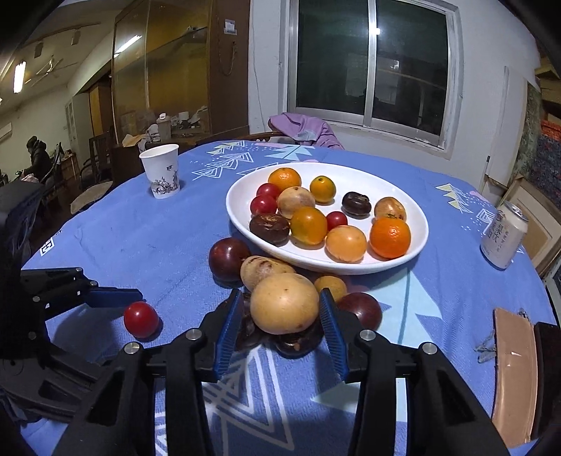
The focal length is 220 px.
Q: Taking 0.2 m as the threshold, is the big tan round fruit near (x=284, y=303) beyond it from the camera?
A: no
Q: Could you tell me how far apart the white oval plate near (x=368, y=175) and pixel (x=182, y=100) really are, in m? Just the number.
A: 1.390
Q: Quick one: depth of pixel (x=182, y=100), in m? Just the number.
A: 1.113
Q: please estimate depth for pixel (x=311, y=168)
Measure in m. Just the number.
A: 0.352
